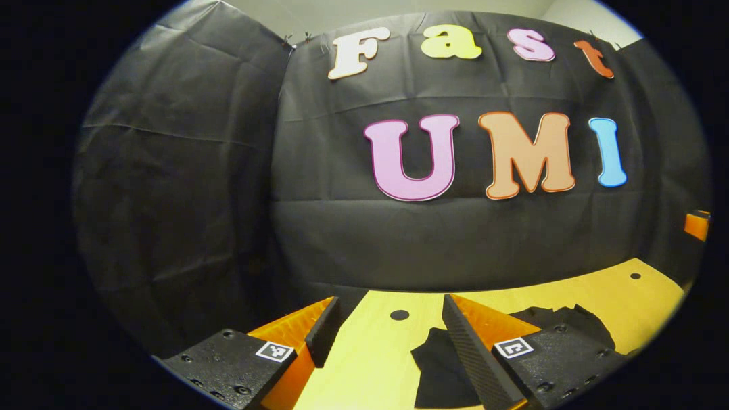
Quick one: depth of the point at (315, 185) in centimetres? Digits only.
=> 75.4
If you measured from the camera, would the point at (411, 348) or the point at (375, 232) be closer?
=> point at (411, 348)
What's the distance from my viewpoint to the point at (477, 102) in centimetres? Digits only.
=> 52.4
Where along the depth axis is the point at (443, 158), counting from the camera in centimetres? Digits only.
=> 57.8
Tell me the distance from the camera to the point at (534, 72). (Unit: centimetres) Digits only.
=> 41.5
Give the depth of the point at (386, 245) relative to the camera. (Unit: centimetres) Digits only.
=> 66.1
